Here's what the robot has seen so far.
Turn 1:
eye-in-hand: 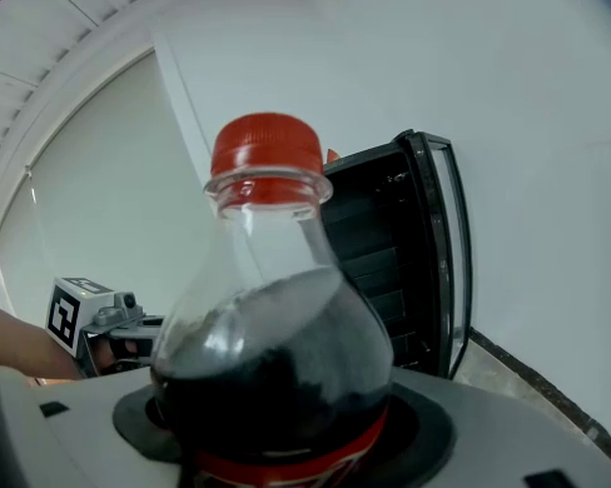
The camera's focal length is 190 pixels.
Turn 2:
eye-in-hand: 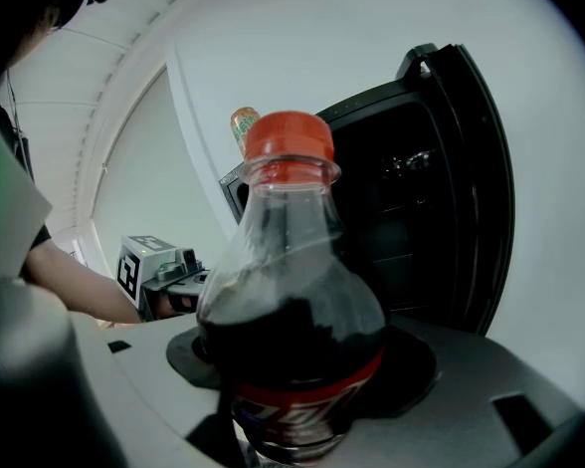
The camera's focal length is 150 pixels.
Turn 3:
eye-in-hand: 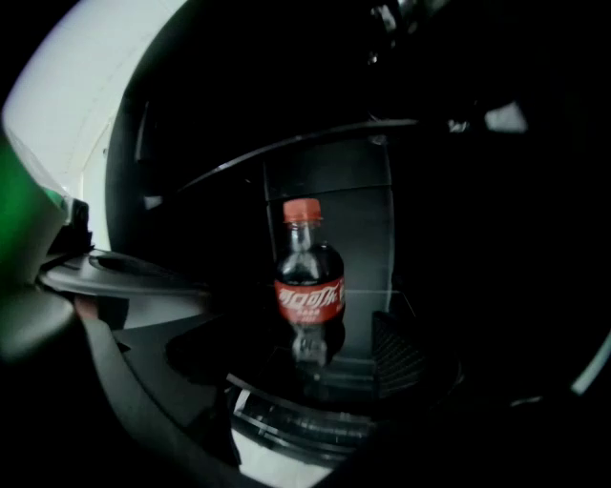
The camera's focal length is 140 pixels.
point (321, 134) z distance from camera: 8.2cm
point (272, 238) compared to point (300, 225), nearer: Point (300, 225)
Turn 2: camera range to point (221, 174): 67.6cm
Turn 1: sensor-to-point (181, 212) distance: 88.7cm
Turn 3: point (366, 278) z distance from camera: 28.2cm
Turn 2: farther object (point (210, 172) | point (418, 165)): Point (210, 172)
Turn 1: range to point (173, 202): 87.6cm
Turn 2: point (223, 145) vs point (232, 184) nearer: Point (232, 184)
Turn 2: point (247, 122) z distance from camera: 24.4cm
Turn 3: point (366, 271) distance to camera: 28.1cm
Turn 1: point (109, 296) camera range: 15.7cm
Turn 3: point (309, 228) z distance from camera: 11.2cm
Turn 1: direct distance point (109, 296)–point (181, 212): 87.1cm
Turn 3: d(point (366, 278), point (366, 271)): 1.7cm
